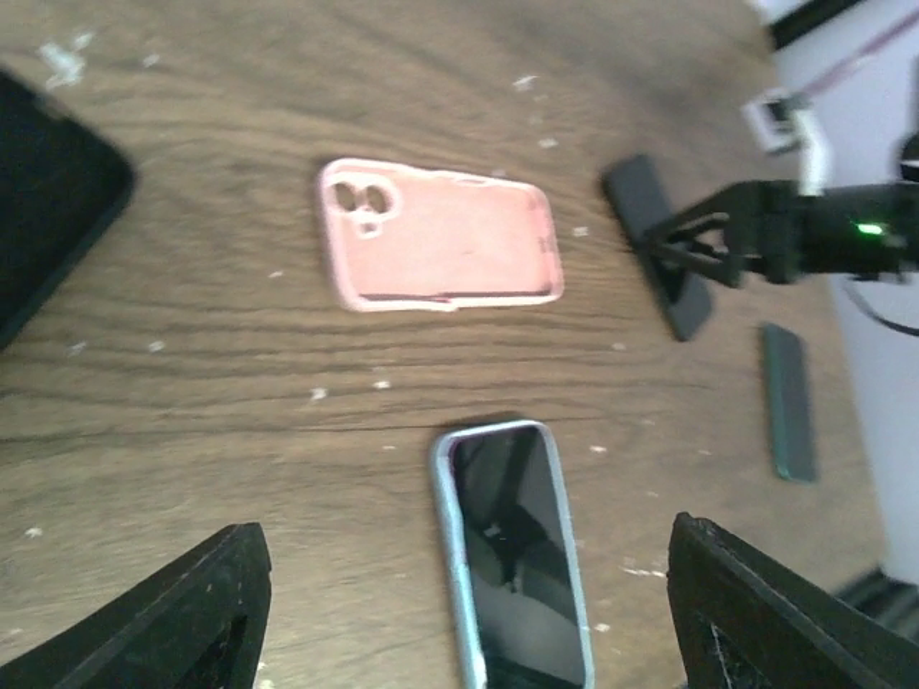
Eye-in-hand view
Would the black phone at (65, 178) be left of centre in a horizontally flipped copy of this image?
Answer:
no
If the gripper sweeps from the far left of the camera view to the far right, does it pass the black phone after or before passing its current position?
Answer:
before
